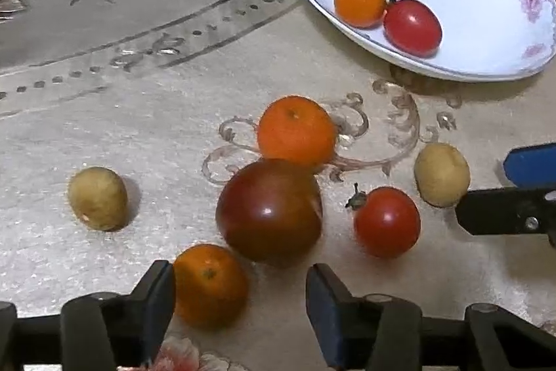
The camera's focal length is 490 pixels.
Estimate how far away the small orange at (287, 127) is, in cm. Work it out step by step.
Actual size ≈ 3.5 cm
Edge pixels: (259, 122), (336, 138)
Size in pixels = sqrt((336 - 259)^2 + (138 - 122)^2) = 79 px
Distance from the camera = focal length * actual size / size in pixels = 490 * 3.5 / 79 = 21.7 cm
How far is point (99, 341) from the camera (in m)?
0.083
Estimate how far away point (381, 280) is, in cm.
19.9
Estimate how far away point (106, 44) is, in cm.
26.5
